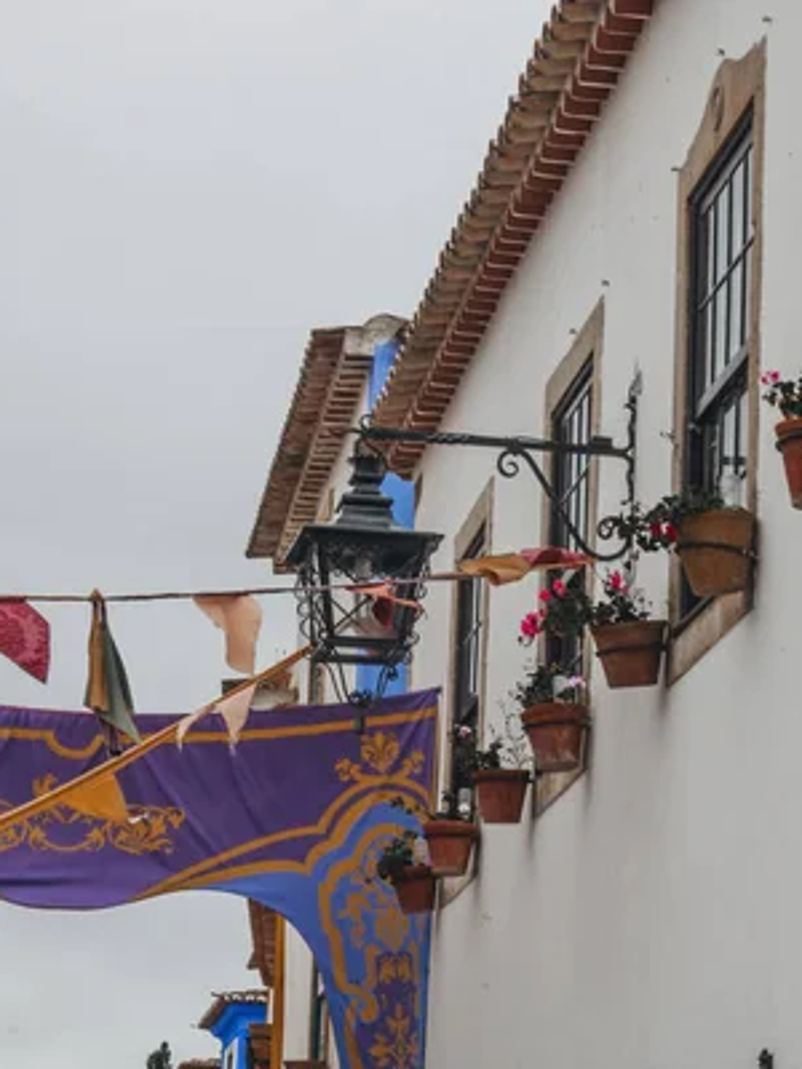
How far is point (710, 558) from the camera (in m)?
9.23
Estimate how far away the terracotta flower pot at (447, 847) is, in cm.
1393.0
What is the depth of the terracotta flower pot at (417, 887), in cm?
1450.0
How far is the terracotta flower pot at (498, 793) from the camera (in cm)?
1274.2
